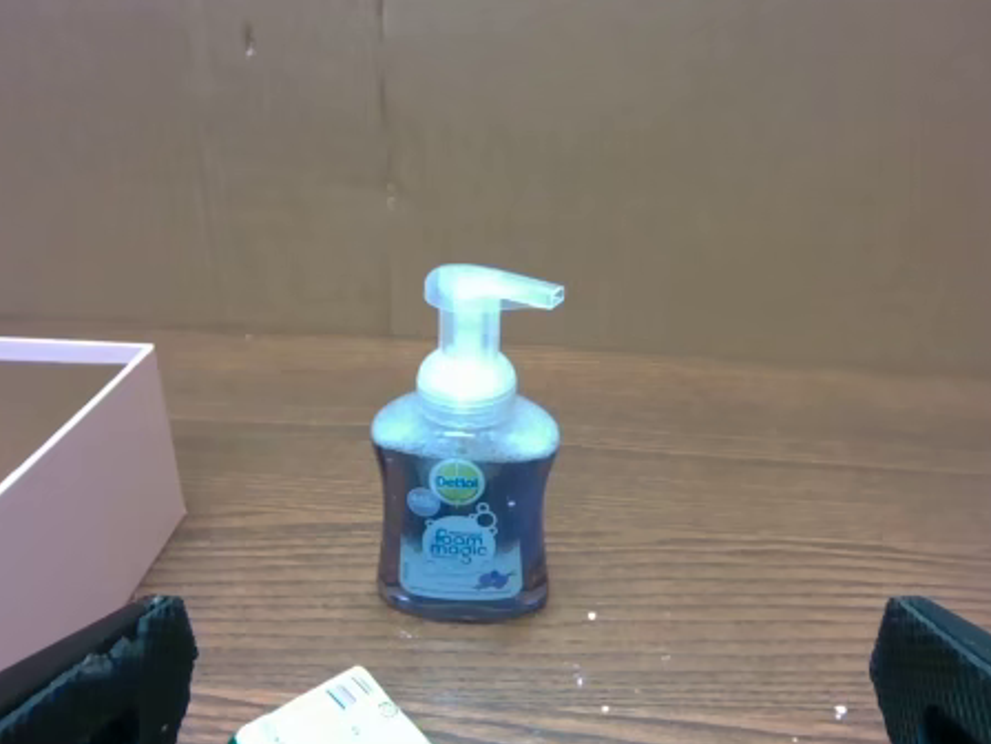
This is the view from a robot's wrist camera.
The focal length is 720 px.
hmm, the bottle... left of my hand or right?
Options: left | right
left

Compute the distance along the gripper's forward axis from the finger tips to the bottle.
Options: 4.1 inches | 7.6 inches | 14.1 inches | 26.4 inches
7.6 inches

